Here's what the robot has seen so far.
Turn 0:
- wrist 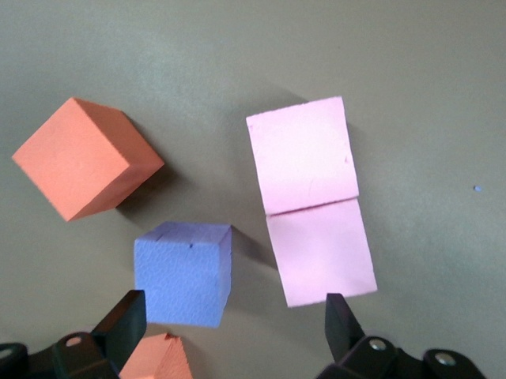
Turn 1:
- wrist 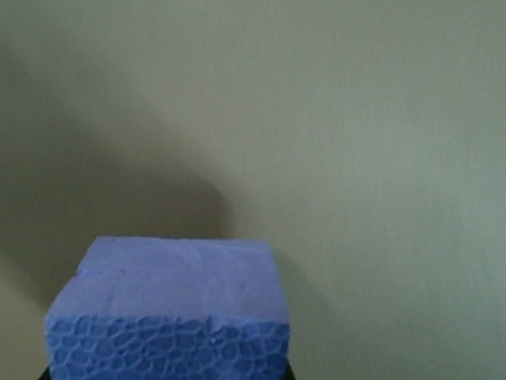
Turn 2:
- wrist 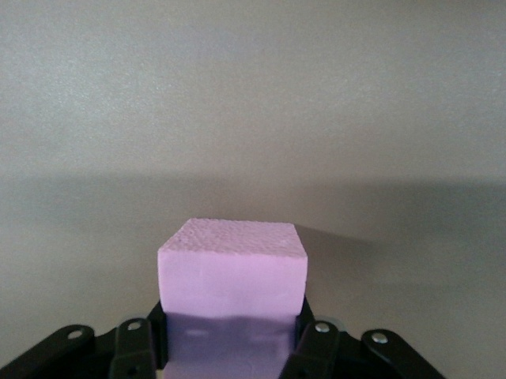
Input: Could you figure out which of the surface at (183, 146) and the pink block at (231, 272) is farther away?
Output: surface at (183, 146)
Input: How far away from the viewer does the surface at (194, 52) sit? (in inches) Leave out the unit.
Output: 6.4
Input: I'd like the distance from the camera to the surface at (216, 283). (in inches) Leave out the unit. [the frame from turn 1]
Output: 5.5
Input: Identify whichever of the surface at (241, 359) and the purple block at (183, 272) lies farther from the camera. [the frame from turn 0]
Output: surface at (241, 359)
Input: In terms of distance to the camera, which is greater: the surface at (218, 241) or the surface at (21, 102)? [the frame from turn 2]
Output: surface at (21, 102)
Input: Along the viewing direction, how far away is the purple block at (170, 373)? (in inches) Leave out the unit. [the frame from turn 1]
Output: 4.8
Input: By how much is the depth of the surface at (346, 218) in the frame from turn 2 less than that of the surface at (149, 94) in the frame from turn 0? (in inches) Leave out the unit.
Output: 3.2
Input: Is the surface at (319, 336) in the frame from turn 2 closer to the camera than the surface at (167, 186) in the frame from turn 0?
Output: yes
